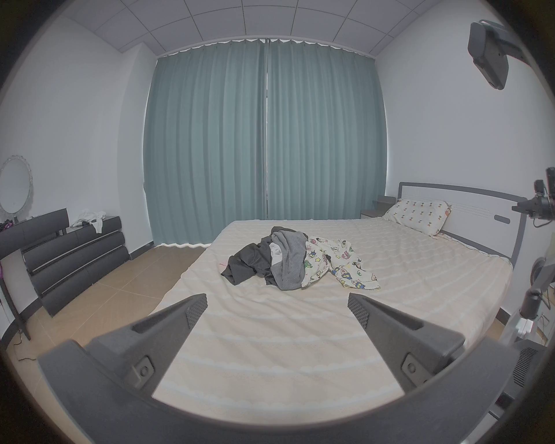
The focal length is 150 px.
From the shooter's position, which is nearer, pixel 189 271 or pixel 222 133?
pixel 189 271

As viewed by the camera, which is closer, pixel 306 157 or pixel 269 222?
pixel 269 222

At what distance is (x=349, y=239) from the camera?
3.089 ft

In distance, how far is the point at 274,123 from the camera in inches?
60.31

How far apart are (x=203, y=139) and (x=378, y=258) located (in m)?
2.005

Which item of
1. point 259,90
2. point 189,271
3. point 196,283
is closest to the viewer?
point 196,283

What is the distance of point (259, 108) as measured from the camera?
1474 mm

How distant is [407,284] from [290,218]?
1437 millimetres

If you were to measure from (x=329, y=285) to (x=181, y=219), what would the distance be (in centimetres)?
191.3

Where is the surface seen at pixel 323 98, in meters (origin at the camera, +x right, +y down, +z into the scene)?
(0.580, -1.526, 1.477)

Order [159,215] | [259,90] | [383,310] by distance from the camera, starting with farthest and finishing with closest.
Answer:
[159,215] → [259,90] → [383,310]

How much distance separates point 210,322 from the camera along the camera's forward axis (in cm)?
33.2

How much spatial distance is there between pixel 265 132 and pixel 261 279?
1594 millimetres

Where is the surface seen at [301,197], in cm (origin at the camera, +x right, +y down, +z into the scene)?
(29.6, -28.8, 175.4)

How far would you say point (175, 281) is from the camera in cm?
109.8

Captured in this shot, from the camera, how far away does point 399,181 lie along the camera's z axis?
1531mm

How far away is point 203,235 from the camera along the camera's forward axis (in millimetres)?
1817

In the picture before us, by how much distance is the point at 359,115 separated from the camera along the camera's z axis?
5.080 feet

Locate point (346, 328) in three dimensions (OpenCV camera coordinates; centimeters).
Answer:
(17.7, 27.0, 30.6)

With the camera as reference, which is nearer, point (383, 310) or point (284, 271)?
point (383, 310)

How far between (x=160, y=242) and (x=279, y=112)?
7.639ft

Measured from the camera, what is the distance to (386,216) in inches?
55.89

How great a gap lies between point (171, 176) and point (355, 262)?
2.079 meters
